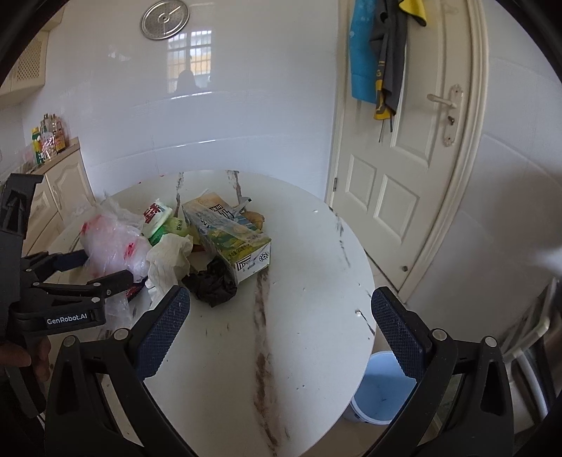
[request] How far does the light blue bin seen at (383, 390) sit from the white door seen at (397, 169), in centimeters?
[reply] Roughly 96.6 cm in a straight line.
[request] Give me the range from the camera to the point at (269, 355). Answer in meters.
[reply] Depth: 0.153 m.
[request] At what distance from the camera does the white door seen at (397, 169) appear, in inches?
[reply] It's roughly 35.2 in from the lens.
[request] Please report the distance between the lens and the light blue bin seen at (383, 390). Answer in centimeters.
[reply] Roughly 58.2 cm from the viewpoint.
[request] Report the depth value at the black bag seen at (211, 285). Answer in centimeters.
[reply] I'd estimate 18.5 cm.
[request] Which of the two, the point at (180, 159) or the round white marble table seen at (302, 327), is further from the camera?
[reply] I'd go with the point at (180, 159).
